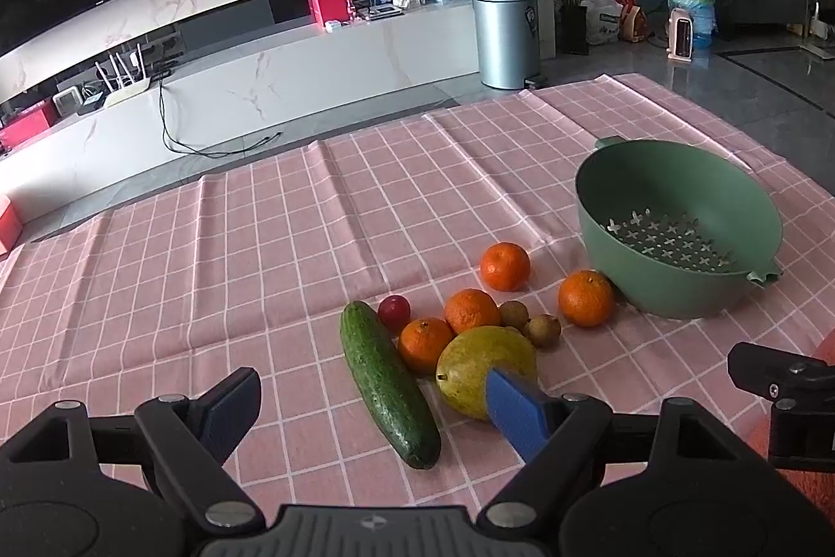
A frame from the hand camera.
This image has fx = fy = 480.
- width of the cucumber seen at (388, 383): 1.5 inches.
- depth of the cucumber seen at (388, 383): 12.4 inches.
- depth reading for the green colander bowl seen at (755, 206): 13.1 inches.
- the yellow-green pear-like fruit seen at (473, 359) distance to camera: 11.4 inches.
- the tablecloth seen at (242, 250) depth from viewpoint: 20.3 inches.
